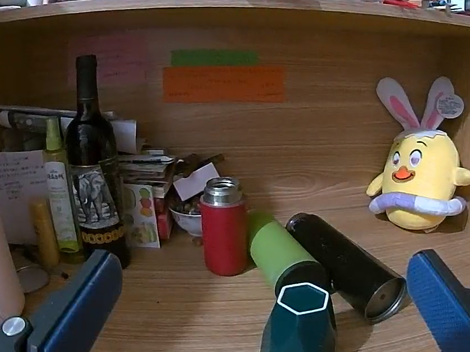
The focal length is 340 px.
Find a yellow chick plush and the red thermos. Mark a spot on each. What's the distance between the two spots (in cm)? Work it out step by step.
Yellow chick plush: at (420, 180), depth ≈ 52.6 cm
Red thermos: at (222, 235), depth ≈ 43.1 cm
Gap in the image plane ≈ 31.7 cm
Depth gap = 52.6 - 43.1 = 9.5 cm
Total distance = √(gap in the image plane² + depth gap²) = √(31.7² + 9.5²) = 33.1 cm
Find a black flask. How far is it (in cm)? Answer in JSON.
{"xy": [344, 267], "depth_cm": 38.5}
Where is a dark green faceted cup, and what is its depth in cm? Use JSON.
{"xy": [298, 341], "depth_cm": 25.4}
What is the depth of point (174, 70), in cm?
56.5
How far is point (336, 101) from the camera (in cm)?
62.0
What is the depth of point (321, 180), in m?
0.66
